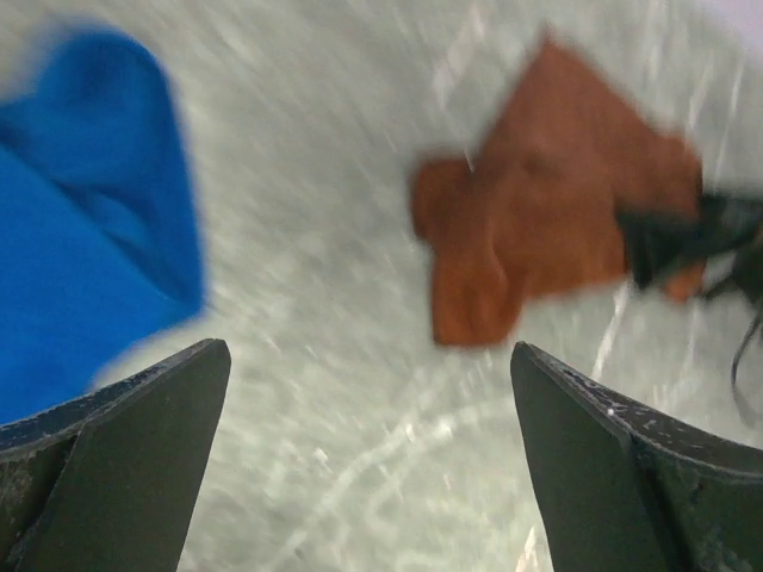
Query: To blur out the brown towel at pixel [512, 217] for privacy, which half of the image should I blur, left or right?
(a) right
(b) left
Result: (a) right
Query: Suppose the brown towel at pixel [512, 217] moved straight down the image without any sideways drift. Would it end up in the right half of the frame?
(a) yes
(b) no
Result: (a) yes
